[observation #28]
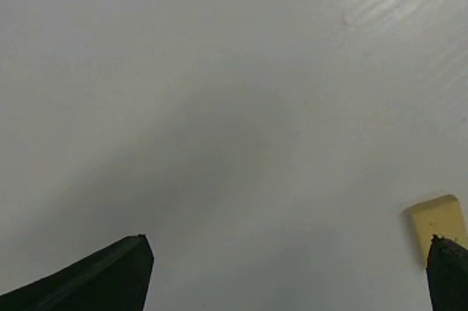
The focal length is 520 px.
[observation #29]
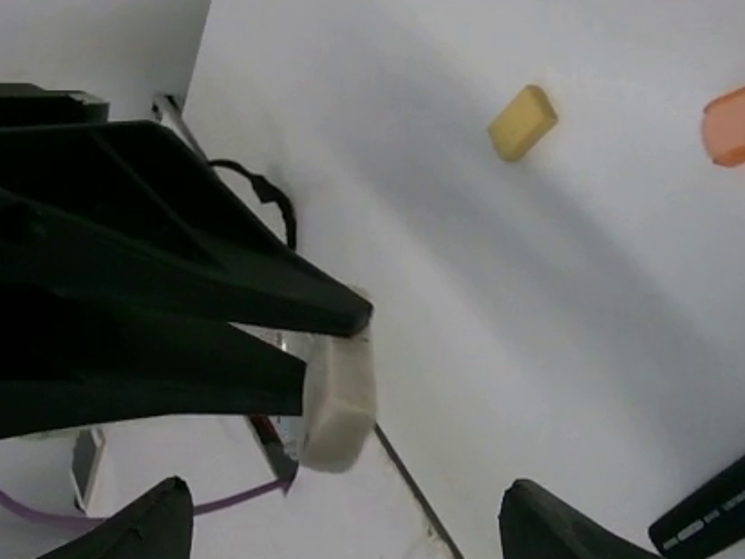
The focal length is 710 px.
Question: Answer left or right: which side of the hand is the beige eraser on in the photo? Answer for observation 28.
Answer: right

